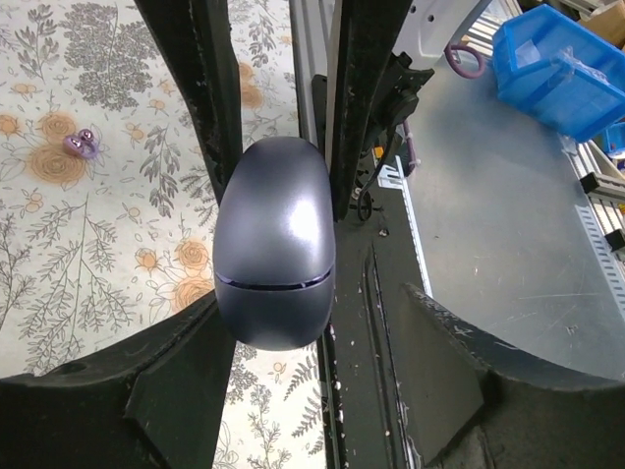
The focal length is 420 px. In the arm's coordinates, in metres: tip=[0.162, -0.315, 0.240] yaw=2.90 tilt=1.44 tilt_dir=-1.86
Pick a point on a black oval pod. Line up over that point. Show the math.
Black oval pod: at (273, 230)
Going straight down, the gripper lands at: (209, 408)
Gap right in the image: about -0.031 m (measured in the arm's xy plane; from this camera angle, the point appears right of the landing spot)
Gap up in the image: about -0.015 m (measured in the arm's xy plane; from this camera angle, the point appears above the landing spot)
Image right, in the arm's axes = (cos(yaw), sin(yaw)) = (cos(2.90), sin(2.90)) = (-0.971, 0.239)
Image up, in the arm's axes = (-sin(yaw), cos(yaw)) = (-0.239, -0.971)
Move = gap right * image right + gap up * image up = -0.031 * (-0.971, 0.239) + (-0.015) * (-0.239, -0.971) = (0.034, 0.007) m
Target = tip + move = (0.162, -0.315) + (0.034, 0.007) = (0.196, -0.308) m
Distance to move = sqrt(0.034^2 + 0.007^2) = 0.035 m
Lined up before the move (within 0.02 m)? 0.035 >= 0.02, so no
